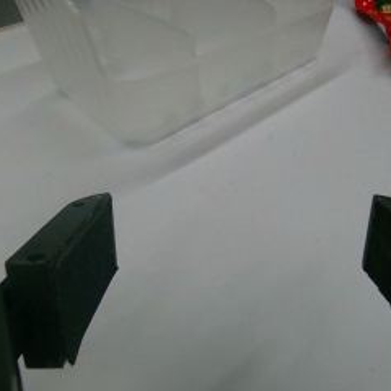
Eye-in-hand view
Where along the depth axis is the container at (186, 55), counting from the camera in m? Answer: ~0.23 m.
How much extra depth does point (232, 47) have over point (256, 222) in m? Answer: ~0.04 m.
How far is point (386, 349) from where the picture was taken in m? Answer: ~0.14 m.
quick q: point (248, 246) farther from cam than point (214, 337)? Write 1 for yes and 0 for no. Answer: 1
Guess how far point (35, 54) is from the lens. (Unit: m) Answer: ~0.35 m.
